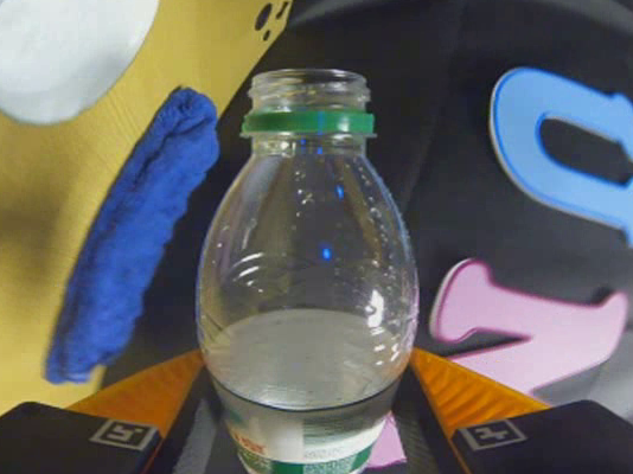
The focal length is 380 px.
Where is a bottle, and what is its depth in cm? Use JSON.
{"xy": [308, 270], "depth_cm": 9.2}
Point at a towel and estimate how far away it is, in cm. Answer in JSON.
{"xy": [177, 149], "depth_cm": 32.5}
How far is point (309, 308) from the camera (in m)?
0.092
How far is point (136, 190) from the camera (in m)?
0.303
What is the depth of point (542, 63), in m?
0.403
